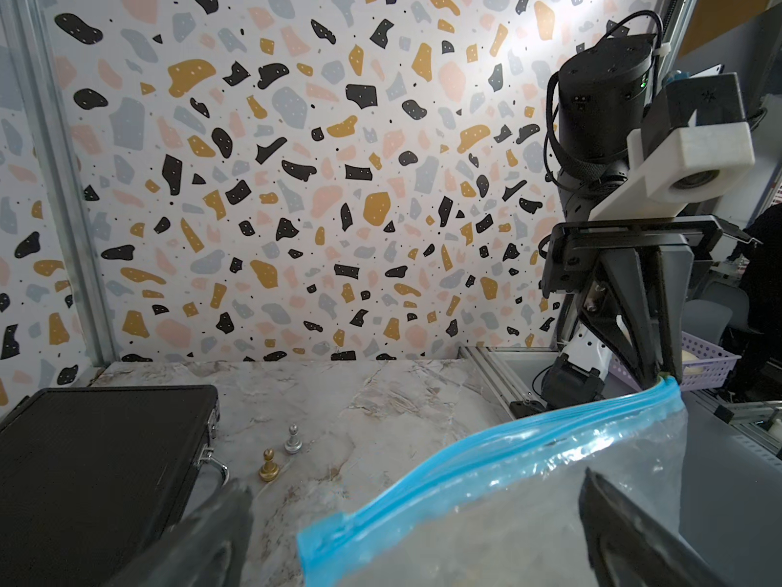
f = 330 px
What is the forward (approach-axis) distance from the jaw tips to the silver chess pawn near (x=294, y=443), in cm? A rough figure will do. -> 28
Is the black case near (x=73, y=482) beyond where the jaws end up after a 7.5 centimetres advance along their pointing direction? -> yes
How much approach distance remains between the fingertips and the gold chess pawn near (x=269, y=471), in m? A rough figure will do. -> 0.23
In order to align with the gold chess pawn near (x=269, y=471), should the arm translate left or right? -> left
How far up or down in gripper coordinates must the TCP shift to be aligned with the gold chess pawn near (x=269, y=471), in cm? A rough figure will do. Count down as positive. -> 29
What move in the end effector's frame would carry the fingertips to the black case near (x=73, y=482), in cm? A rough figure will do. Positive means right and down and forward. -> -34, 20, 15
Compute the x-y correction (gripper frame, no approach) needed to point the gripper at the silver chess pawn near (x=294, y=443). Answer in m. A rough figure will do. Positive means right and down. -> -0.17, 0.29
